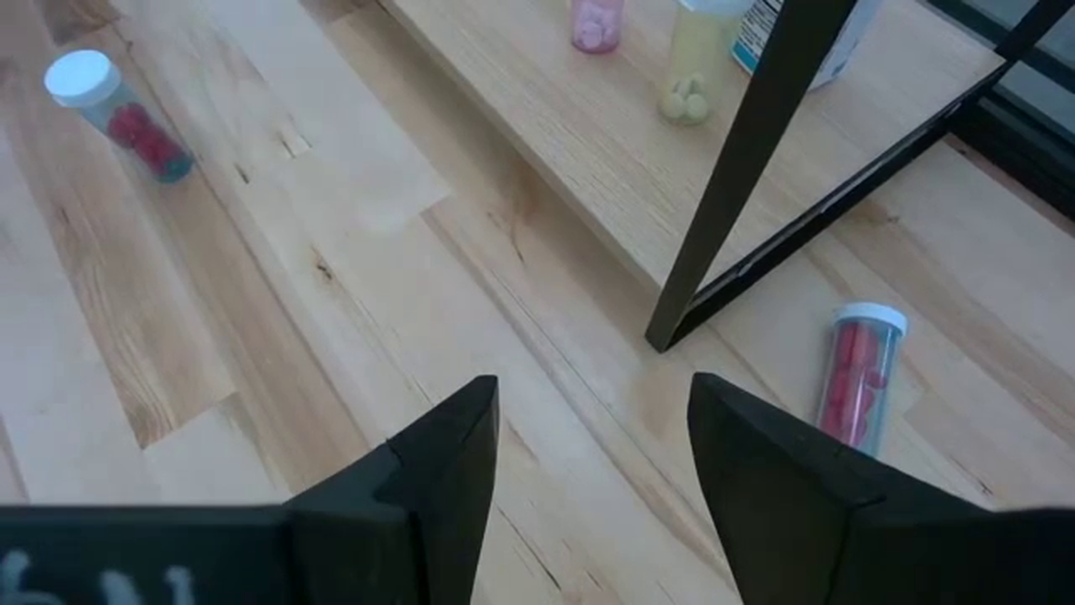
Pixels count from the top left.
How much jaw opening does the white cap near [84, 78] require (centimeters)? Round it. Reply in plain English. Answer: The breadth of the white cap near [84, 78] is about 3 cm.
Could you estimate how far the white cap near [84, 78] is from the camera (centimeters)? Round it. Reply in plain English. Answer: The camera sees the white cap near [84, 78] at a depth of 23 cm.
